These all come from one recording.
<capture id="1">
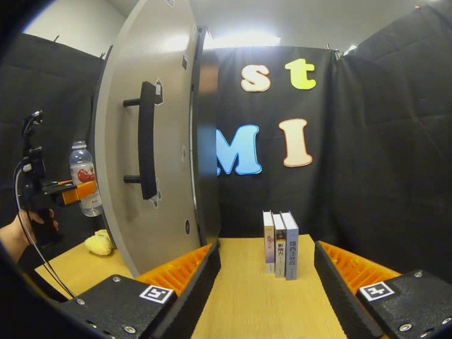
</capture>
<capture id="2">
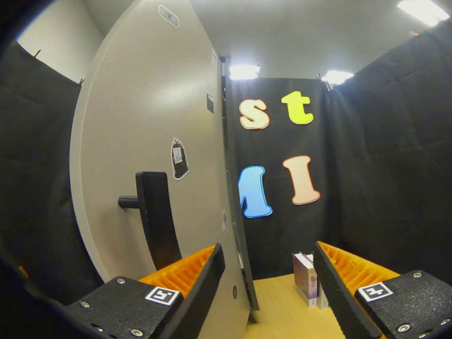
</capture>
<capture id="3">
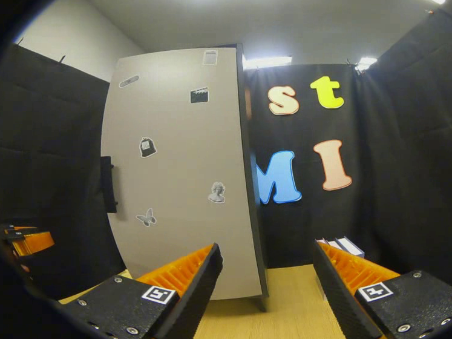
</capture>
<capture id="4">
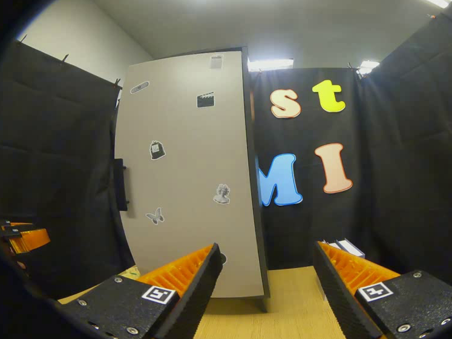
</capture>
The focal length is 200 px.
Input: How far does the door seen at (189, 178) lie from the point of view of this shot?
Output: 423 millimeters
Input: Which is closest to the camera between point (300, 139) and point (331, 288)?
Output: Point (331, 288)
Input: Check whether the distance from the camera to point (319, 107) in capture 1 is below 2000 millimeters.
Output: Yes
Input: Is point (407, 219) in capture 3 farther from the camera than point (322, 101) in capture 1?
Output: No
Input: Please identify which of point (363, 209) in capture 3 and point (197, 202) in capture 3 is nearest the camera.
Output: Point (197, 202) in capture 3
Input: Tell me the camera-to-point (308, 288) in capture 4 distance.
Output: 537 millimeters
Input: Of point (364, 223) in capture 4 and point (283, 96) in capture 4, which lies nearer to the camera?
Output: Point (364, 223) in capture 4
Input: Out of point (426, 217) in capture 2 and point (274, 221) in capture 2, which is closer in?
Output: Point (426, 217) in capture 2
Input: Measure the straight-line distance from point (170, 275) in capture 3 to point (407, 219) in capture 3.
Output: 912 millimeters
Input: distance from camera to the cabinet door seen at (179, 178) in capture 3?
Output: 407 millimeters
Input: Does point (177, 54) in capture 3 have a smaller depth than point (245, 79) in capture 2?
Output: Yes
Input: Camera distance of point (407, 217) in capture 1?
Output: 447 millimeters
